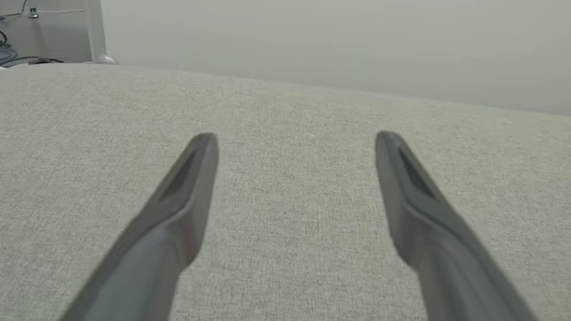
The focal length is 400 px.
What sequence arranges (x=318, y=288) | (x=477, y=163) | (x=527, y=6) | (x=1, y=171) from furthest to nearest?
1. (x=527, y=6)
2. (x=477, y=163)
3. (x=1, y=171)
4. (x=318, y=288)

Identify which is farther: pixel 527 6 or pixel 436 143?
pixel 527 6

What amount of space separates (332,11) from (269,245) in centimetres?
48.0

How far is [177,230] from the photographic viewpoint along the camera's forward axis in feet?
0.259

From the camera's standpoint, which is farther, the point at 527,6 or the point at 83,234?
the point at 527,6

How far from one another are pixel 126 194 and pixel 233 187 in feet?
0.251

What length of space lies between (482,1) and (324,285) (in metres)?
0.563

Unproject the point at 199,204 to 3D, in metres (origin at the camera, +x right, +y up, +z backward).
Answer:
(-0.019, -0.009, -0.087)

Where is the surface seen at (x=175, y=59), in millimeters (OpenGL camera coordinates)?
(-199, 184, -707)

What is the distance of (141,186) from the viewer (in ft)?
0.960

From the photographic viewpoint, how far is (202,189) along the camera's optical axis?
90 mm

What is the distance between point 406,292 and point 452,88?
1.798ft

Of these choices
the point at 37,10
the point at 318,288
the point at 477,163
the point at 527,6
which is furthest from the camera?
the point at 37,10

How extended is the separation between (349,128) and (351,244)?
0.143 meters

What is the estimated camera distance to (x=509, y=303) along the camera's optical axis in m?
0.064

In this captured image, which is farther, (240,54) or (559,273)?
(240,54)

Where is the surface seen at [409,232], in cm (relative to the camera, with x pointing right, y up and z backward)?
(2.5, -1.5, -8.3)

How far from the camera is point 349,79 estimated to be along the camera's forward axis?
70.8 centimetres

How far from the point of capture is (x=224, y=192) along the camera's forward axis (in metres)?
0.297

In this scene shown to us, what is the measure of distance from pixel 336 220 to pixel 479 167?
0.158 metres

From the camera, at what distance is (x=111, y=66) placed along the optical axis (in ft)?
1.532

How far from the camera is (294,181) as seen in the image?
31.4 cm

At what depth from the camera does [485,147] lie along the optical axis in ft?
1.258
